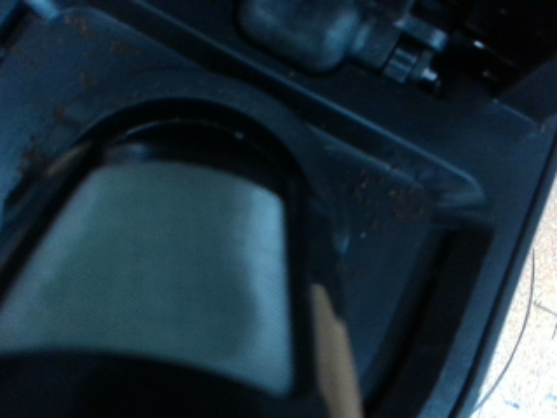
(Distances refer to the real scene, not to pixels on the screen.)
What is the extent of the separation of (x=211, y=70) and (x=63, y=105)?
0.094 feet

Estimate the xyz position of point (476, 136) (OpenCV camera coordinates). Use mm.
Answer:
(37, -14, 105)

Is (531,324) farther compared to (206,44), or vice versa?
(531,324)

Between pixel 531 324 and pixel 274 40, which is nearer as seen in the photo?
pixel 274 40

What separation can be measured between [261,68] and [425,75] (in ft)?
0.108

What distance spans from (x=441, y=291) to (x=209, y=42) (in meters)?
0.064

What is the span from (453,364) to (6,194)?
8.5 cm

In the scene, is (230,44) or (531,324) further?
(531,324)

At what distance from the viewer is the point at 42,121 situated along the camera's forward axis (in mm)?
100

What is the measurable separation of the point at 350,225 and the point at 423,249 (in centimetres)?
1.6

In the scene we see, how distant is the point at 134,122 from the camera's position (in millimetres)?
101

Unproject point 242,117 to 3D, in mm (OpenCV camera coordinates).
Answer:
(-8, -17, 100)

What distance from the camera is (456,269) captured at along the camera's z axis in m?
0.102

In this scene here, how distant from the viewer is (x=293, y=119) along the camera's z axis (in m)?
0.099

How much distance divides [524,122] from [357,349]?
0.056 meters

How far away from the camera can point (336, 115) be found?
4.05 inches

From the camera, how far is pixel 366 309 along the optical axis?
10.3 centimetres

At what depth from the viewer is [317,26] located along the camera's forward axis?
9.7 centimetres

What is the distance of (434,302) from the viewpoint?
0.334 feet

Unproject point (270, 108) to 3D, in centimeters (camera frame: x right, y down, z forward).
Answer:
(-0.3, -1.9, 9.9)

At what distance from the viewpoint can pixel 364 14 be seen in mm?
99
